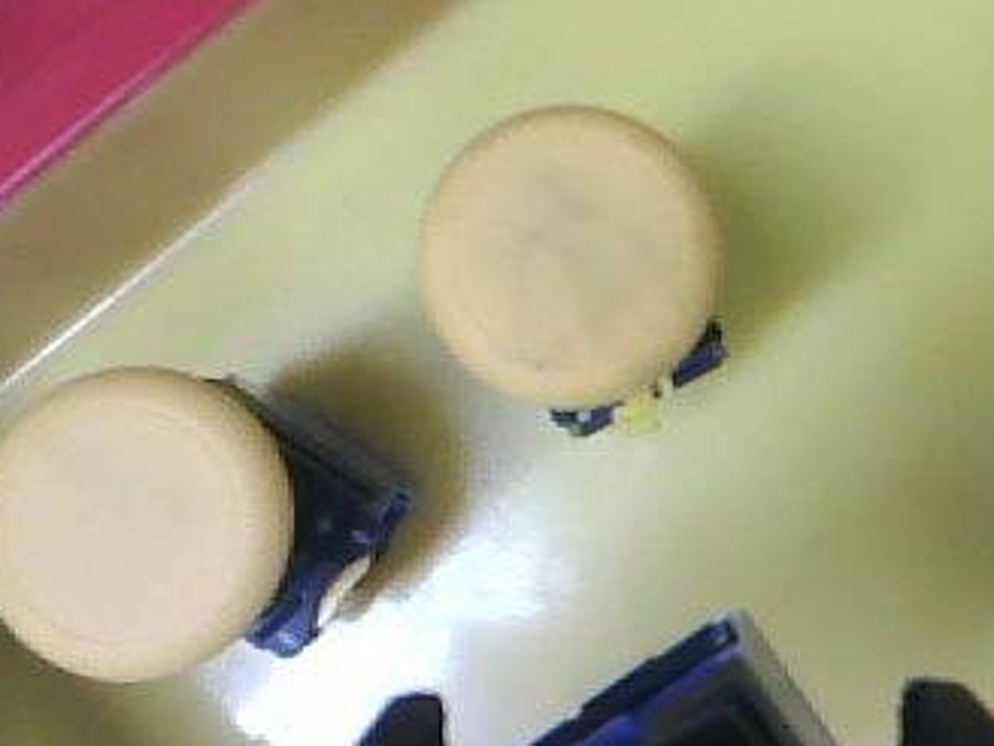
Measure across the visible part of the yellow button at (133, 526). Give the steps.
Actual size ≈ 3.8 cm
Endpoints: (84, 379), (181, 669)
Apparent size = √((181 − 84)² + (669 − 379)²) = 306 px
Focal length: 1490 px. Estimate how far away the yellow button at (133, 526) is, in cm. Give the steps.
Distance from the camera = focal length × actual size ÷ apparent size = 1490 × 3.8 ÷ 306 = 18.5 cm
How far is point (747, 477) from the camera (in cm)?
26.4
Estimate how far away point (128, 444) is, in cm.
18.7
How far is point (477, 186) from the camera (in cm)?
19.0
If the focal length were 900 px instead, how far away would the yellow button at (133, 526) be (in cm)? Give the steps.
Distance from the camera = focal length × actual size ÷ apparent size = 900 × 3.8 ÷ 306 = 11.2 cm
